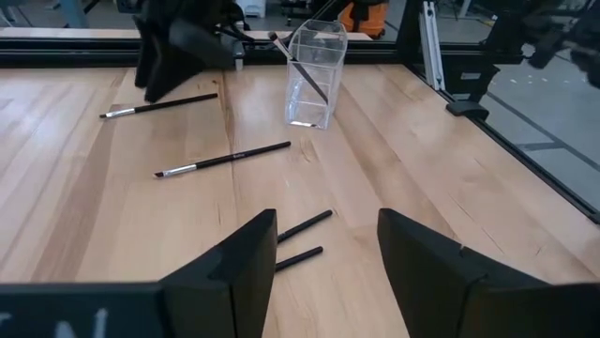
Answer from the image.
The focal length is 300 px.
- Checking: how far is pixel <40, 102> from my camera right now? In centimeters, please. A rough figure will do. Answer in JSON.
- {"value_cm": 36}
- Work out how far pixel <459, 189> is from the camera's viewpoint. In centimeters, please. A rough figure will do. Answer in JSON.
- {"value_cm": 31}
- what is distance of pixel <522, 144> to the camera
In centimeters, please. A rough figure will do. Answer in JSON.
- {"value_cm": 201}
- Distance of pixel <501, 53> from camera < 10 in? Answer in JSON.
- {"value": false}
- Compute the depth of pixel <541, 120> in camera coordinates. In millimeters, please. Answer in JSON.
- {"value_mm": 2309}
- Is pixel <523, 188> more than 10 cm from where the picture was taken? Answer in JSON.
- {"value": true}
